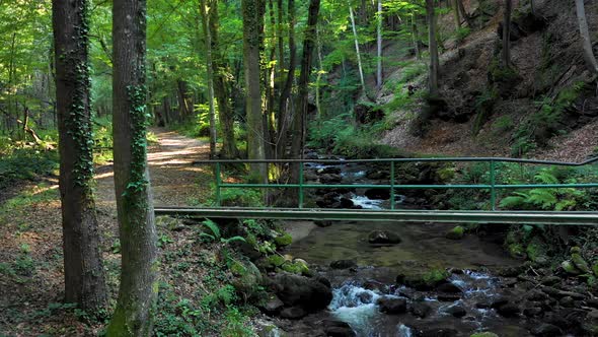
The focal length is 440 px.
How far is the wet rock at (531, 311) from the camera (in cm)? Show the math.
Edge pixels: (523, 312), (542, 311)
True size ≈ 36.8 cm
Apparent size = √((542 - 523)² + (312 - 311)²) = 19 px
Depth = focal length × true size / apparent size = 440 × 36.8 / 19 = 852.2 cm
